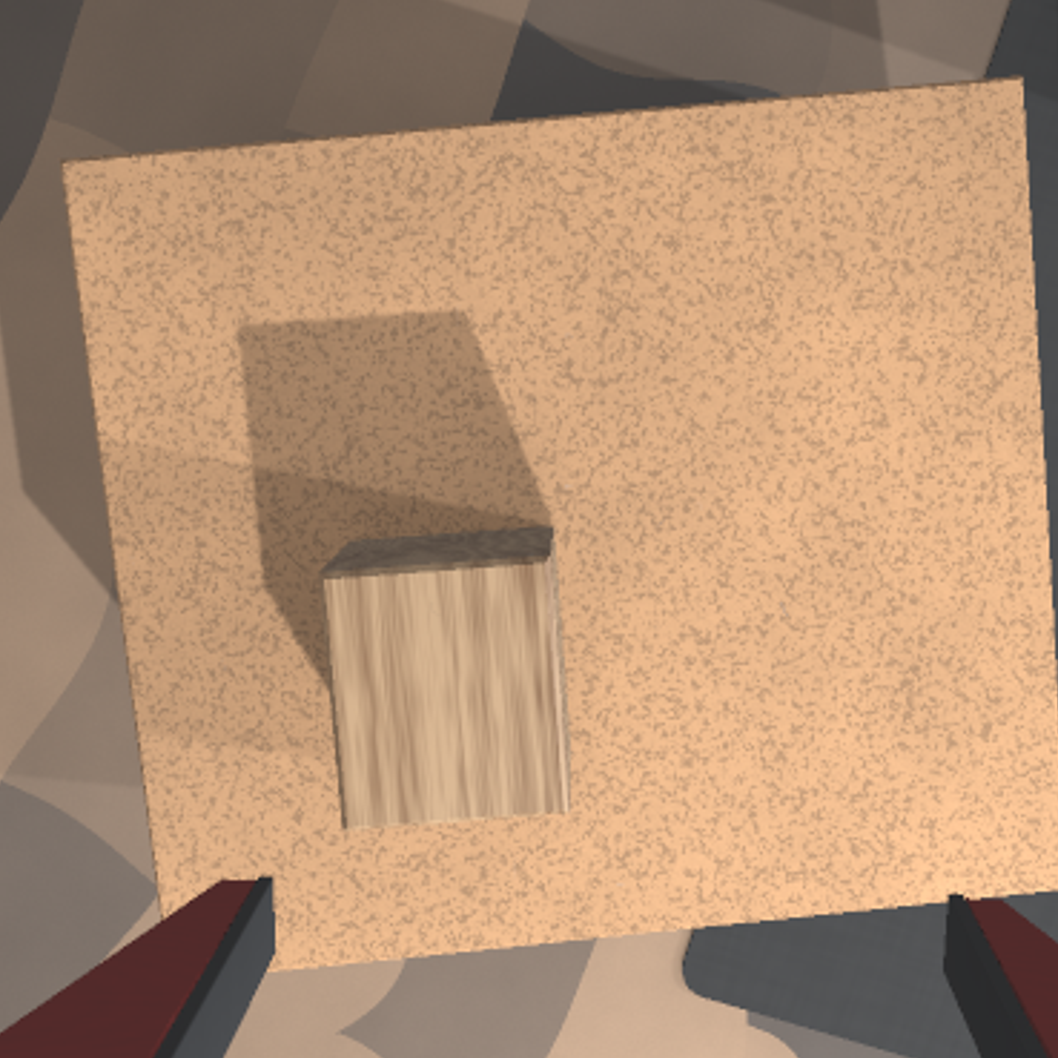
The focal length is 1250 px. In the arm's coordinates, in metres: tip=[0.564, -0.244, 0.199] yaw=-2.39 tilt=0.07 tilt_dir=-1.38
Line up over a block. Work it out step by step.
Block: pixel (448, 678)
Where the gripper would land: (596, 652)
Offset right in the image ≈ -0.025 m
Offset up in the image ≈ 0.004 m
Image right, in the arm's axes = (cos(yaw), sin(yaw)) = (cos(-2.39), sin(-2.39)) = (-0.731, -0.683)
Image up, in the arm's axes = (-sin(yaw), cos(yaw)) = (0.683, -0.731)
Move = offset right × image right + offset up × image up = -0.025 × (-0.731, -0.683) + 0.004 × (0.683, -0.731) = (0.021, 0.014) m
New position = tip + move = (0.564, -0.244) + (0.021, 0.014) = (0.585, -0.230) m
Distance to move = √(0.021² + 0.014²) = 0.025 m
Lined up before the move (within 0.02 m)? 0.025 ≥ 0.02, so no
